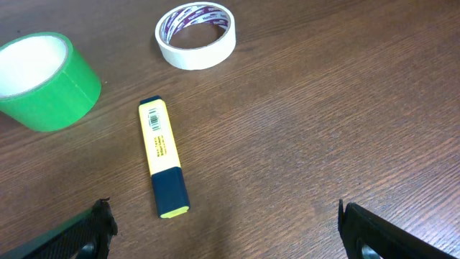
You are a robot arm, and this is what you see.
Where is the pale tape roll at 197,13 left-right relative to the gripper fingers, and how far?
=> 0.040 meters left, approximately.
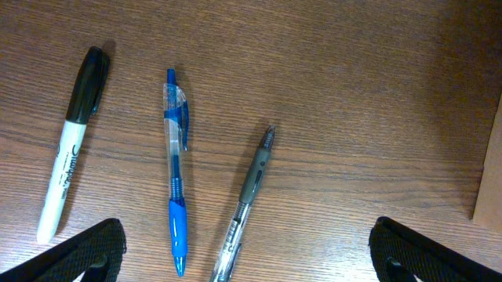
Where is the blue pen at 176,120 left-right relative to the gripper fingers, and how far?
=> 0.049 meters left, approximately.
